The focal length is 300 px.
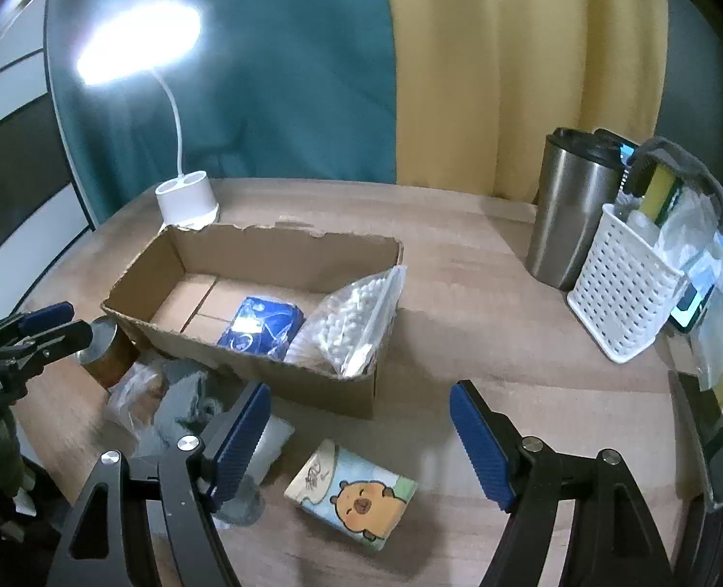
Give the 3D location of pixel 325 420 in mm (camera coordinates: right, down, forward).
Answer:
(-25, 89, 195)

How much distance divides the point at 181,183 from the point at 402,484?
46.5cm

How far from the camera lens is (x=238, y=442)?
77 mm

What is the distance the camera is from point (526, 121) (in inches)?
13.43

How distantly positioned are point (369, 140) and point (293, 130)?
0.132 meters

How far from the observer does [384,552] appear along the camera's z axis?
0.126 metres

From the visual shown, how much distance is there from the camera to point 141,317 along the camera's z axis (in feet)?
0.824

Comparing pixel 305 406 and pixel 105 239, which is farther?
pixel 105 239

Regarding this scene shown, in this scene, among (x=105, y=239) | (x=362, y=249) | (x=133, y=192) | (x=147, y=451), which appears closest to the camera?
(x=147, y=451)

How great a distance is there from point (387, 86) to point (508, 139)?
0.637ft

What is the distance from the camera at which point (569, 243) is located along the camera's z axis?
0.241 m

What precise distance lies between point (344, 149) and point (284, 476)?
0.465 metres

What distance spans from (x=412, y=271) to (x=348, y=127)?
0.907 ft

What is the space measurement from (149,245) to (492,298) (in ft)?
1.169

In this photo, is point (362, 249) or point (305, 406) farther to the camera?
point (362, 249)

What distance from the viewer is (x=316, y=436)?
186 millimetres

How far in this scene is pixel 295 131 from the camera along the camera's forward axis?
44.4cm

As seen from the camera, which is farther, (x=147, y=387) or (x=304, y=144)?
(x=304, y=144)

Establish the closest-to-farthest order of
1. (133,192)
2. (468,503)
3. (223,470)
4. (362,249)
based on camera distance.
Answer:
(223,470), (468,503), (362,249), (133,192)

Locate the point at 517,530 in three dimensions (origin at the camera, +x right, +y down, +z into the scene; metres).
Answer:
(0.032, 0.048, 0.040)

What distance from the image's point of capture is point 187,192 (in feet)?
1.225

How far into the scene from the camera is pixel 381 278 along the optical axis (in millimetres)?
198

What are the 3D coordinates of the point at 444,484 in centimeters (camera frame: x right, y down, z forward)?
(5.4, 12.1, 15.6)
